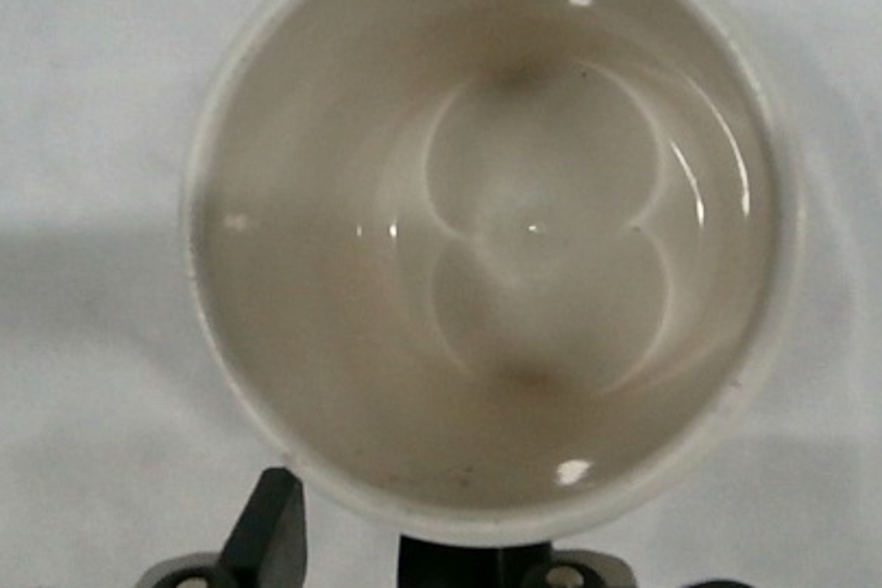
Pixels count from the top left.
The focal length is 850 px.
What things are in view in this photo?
A pale, glossy cup seen from above, a whitish surface beneath it, and dark gripper parts at the bottom edge.

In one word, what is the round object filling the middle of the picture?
Cup

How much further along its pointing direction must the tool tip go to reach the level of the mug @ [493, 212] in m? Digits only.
0.032

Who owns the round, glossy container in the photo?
The photo can't tell us who owns it.

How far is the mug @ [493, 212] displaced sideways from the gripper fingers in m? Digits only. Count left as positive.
-0.020

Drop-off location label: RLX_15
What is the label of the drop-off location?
It is RLX_15.

